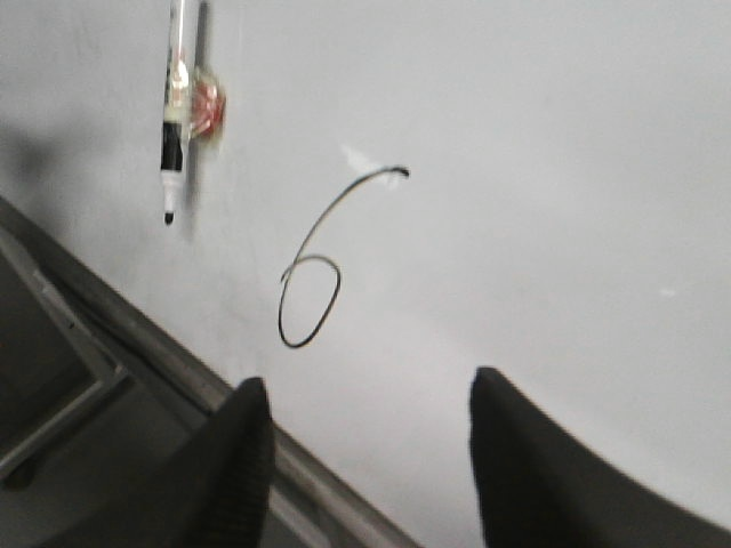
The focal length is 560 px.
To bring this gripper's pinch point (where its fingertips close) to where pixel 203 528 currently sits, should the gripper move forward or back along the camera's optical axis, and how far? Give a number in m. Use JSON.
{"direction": "back", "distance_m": 0.046}

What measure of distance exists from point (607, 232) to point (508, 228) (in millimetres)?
40

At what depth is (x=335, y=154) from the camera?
0.980 ft

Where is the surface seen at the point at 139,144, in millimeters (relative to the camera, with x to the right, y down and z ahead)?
(-161, -82, 394)

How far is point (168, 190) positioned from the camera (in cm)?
34.0

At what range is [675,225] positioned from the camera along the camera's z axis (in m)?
0.21

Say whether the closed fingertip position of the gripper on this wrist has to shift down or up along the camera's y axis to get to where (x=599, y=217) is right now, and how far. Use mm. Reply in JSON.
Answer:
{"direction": "up", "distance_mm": 50}

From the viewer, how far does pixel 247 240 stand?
335mm

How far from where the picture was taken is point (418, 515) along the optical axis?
0.892 feet

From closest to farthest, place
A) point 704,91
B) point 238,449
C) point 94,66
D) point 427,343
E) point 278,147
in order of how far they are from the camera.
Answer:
point 238,449, point 704,91, point 427,343, point 278,147, point 94,66

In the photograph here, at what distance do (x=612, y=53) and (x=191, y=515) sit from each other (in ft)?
0.74

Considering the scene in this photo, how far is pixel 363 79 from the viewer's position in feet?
0.95

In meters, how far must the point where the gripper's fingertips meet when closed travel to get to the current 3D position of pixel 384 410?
0.17

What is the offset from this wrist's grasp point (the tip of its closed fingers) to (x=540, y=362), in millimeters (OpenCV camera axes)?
(72, 11, 121)

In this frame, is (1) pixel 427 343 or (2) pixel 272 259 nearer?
(1) pixel 427 343

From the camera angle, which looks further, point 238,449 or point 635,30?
point 635,30

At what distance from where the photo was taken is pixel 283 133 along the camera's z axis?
1.047 ft

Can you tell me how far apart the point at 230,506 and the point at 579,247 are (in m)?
0.18

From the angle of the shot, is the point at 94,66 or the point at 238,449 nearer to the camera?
the point at 238,449

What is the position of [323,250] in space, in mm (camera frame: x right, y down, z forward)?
(-25, -6, 303)

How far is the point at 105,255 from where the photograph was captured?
41.4 cm

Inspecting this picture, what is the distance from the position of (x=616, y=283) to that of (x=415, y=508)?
5.65 inches

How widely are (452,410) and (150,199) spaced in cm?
25.5

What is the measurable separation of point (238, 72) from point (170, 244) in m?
0.12

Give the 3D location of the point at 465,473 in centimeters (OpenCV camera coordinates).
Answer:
(4.4, 9.7, 25.9)

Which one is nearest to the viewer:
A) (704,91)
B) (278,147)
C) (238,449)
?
(238,449)

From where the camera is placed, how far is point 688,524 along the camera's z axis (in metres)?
0.06
